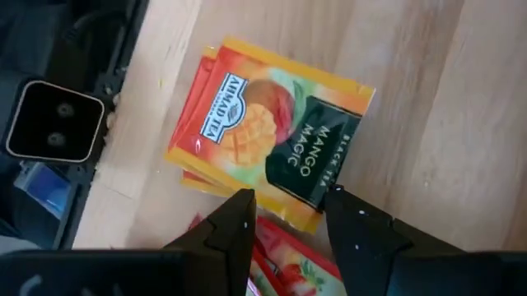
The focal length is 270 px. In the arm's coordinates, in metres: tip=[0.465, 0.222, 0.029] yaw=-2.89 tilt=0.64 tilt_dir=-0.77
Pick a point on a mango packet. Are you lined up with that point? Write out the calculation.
Mango packet: pixel (272, 147)
Spot straight below the gripper: (295, 195)
Gap right in the picture: about -0.009 m
Gap up in the picture: about 0.021 m
Picture right, in the arm's axes = (cos(yaw), sin(yaw)) = (cos(-2.89), sin(-2.89)) = (-0.969, -0.249)
Picture up, in the arm's axes = (-sin(yaw), cos(yaw)) = (0.249, -0.969)
Move = gap right * picture right + gap up * picture up = -0.009 * (-0.969, -0.249) + 0.021 * (0.249, -0.969) = (0.014, -0.018) m
Target = tip + move = (0.465, 0.222) + (0.014, -0.018) = (0.479, 0.204) m
Distance to move = sqrt(0.014^2 + (-0.018)^2) = 0.023 m
Lined up (within 0.02 m)? 0.023 >= 0.02, so no
